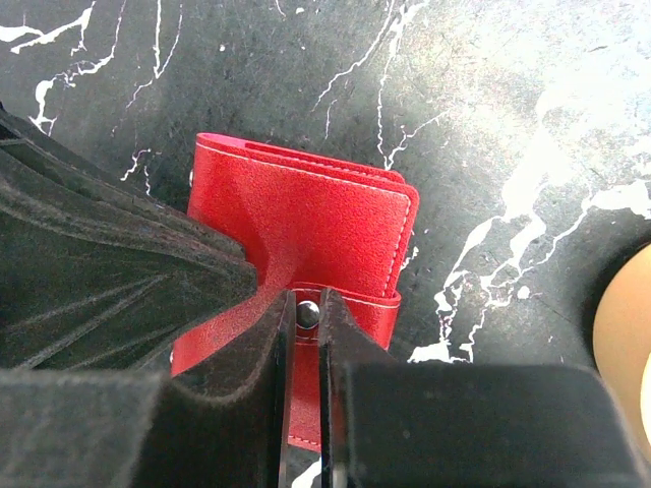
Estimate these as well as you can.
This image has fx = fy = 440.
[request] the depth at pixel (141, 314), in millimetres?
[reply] 121 millimetres.
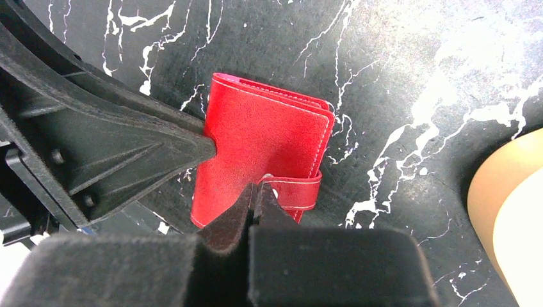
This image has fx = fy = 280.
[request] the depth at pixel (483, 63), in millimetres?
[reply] 138 millimetres.
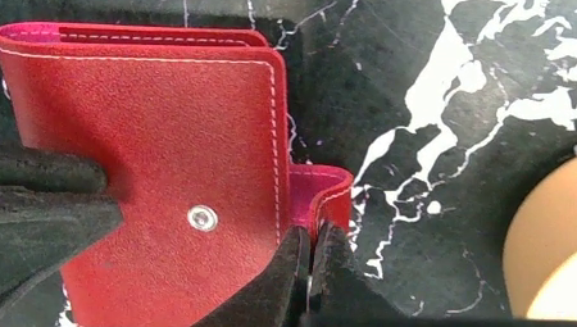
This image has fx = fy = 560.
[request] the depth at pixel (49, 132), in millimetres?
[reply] 160 millimetres.
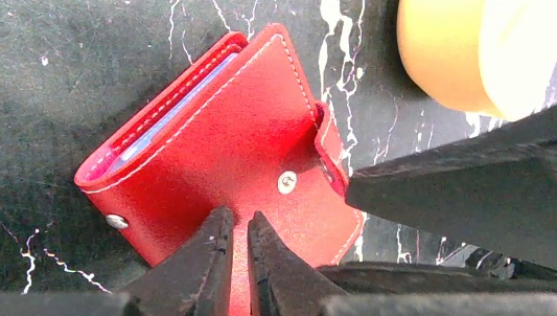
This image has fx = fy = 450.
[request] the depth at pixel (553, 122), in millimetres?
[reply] 100 millimetres.
